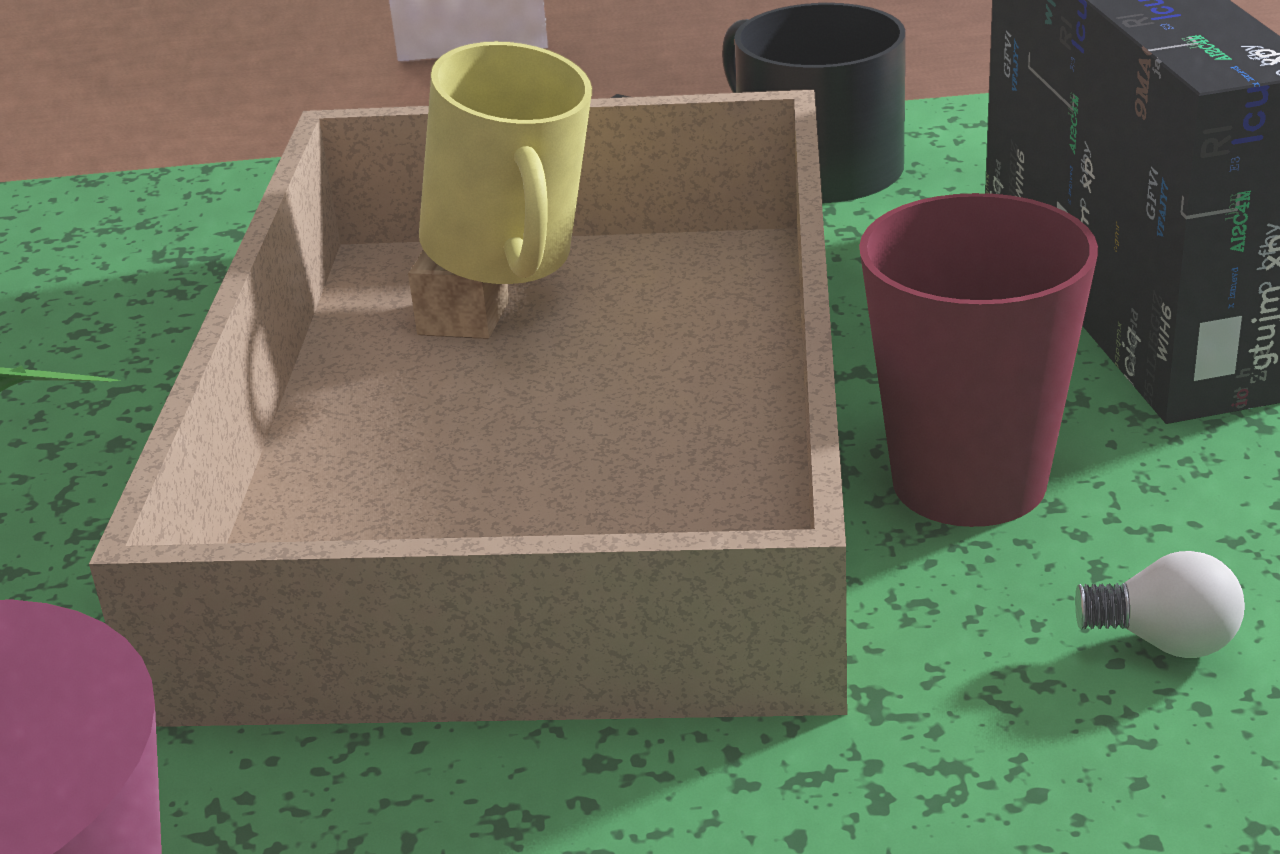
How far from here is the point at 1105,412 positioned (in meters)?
0.832

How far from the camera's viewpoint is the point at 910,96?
2.799m

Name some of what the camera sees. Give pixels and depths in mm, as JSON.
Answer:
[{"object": "mug", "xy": [840, 91], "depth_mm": 983}]

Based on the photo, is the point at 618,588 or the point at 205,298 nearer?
the point at 618,588

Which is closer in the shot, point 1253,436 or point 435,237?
point 1253,436

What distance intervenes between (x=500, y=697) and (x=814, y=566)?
126mm

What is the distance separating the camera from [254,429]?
834mm

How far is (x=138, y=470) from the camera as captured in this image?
707mm

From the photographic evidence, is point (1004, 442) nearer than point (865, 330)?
Yes

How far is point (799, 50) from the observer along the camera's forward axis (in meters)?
1.061

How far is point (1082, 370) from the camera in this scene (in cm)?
86.2

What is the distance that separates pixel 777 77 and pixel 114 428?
1.236 ft

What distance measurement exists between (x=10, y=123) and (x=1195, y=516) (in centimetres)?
252.3

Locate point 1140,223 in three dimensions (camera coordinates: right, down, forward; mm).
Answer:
(212, -86, 810)

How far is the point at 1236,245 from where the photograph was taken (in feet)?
2.556

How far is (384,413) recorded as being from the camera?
86.5 cm

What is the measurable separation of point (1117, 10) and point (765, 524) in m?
0.268

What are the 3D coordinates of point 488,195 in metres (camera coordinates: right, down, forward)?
(-0.068, -0.104, 0.860)
